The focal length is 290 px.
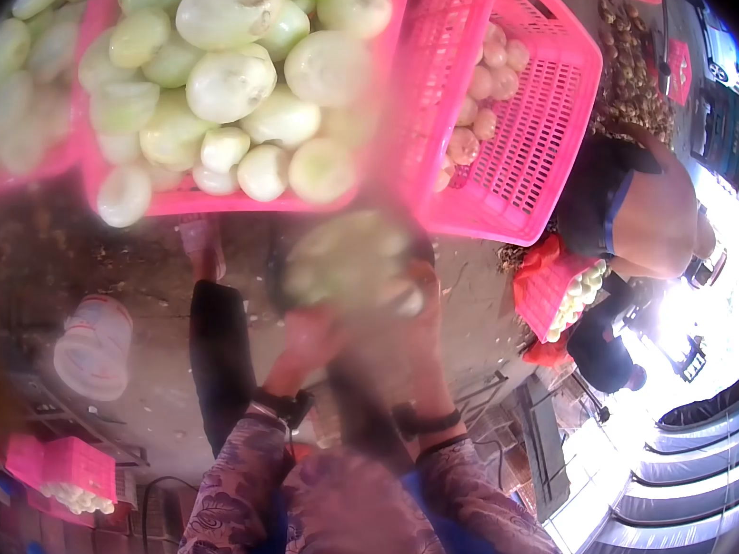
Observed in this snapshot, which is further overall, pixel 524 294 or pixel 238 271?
pixel 524 294

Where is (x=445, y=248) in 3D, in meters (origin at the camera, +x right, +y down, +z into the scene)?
(0.292, -0.111, 1.104)

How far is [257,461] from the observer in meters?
0.335

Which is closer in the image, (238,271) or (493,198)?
(493,198)

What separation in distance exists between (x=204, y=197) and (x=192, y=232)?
39.9cm

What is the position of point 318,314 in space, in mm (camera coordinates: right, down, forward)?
(-78, 58, 441)

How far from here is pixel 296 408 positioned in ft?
1.390

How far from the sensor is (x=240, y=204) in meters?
0.329

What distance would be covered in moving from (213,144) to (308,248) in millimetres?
298

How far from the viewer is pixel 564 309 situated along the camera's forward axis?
4.094 ft

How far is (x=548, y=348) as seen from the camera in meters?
1.778

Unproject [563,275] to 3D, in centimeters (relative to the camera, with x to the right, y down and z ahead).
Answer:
(88.7, -1.2, 112.5)

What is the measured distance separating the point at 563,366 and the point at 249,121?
10.127 feet

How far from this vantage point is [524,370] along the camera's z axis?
7.701 ft

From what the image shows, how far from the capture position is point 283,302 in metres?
0.548

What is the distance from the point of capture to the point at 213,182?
0.289m

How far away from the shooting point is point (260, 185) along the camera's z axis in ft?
0.984

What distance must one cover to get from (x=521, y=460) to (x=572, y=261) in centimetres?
222.5

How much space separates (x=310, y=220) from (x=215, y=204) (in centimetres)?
21.4

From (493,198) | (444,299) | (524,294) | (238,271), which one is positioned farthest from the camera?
(524,294)

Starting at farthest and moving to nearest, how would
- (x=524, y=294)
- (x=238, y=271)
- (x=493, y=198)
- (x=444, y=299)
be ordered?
(x=524, y=294) → (x=444, y=299) → (x=238, y=271) → (x=493, y=198)

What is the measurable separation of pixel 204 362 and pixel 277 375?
185mm
